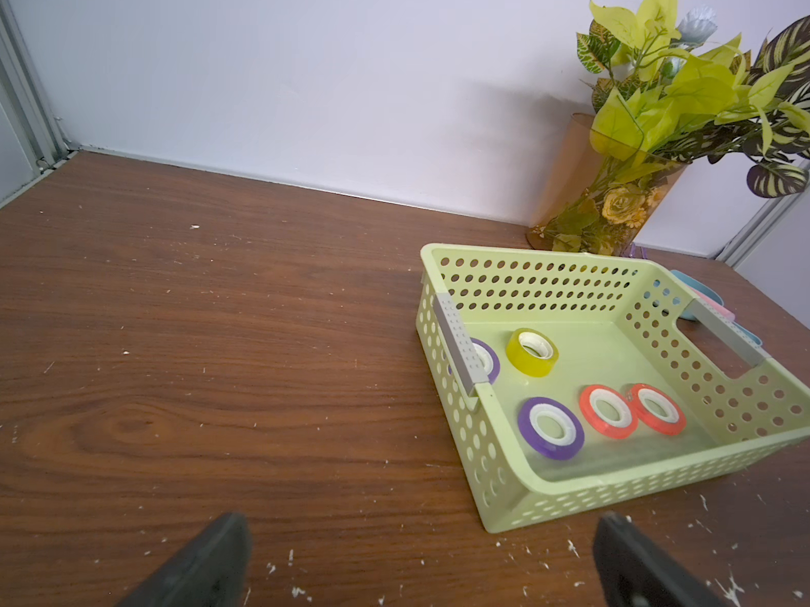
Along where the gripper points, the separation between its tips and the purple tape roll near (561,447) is 146 mm.
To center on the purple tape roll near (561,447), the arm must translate right.
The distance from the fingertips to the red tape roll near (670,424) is 340 mm.
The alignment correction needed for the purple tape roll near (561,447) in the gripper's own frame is 112 mm to the right and 122 mm down.
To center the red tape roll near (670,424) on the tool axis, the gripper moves 239 mm to the right and 143 mm down.
